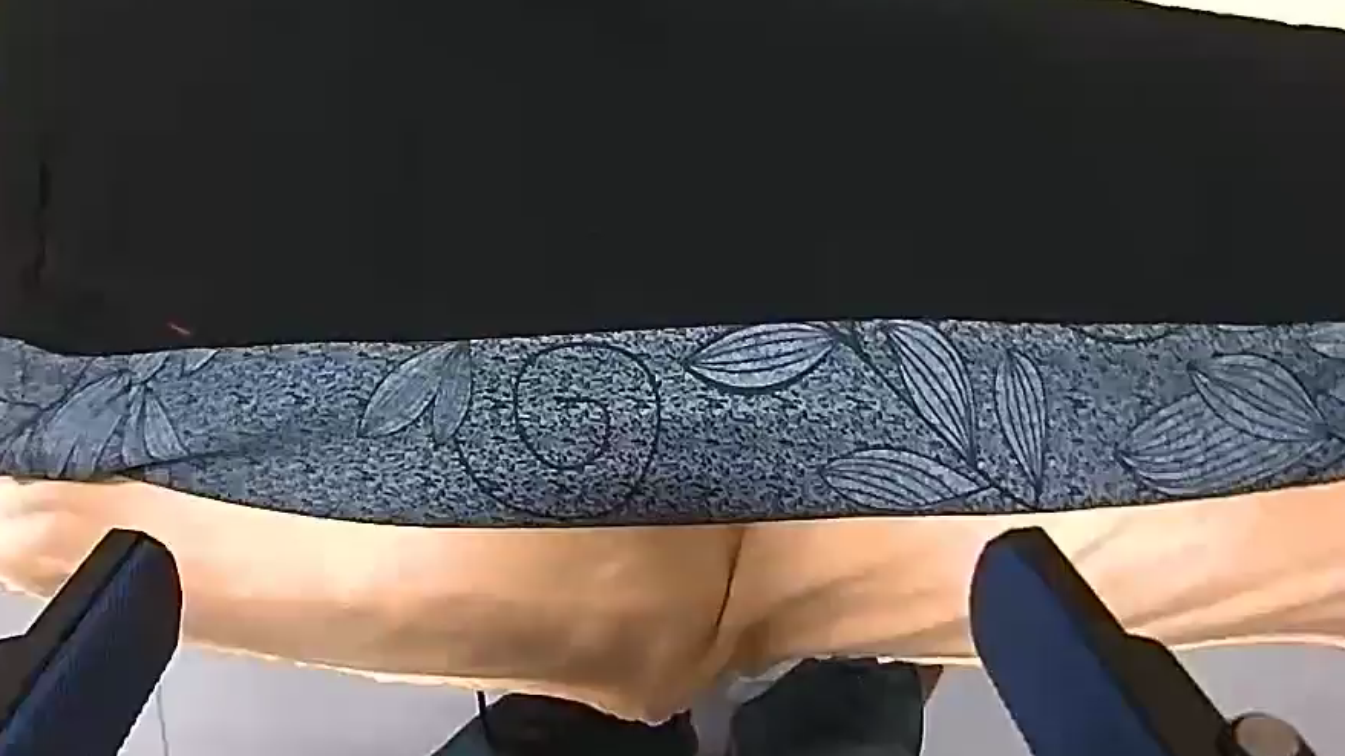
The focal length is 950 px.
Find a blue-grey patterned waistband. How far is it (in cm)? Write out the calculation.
Location: (904, 417)
Edge pixels: (833, 323), (837, 516)
Size in the image = sqrt((837 - 833)^2 + (516 - 323)^2) = 193 px
True size ≈ 6.3 cm
Distance from the camera = focal length * true size / size in the image = 950 * 6.3 / 193 = 31.0 cm
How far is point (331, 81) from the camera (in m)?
0.34
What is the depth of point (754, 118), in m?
0.30
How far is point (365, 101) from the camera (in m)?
0.33
